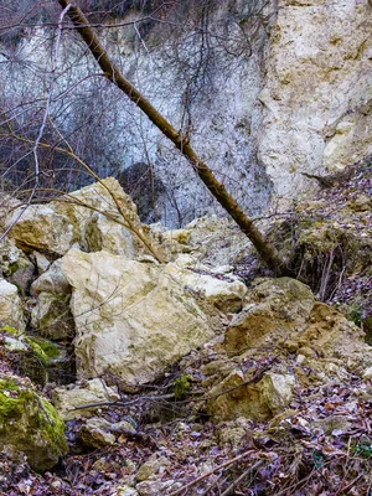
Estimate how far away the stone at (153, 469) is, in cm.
352.1
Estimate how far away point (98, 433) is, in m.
4.02
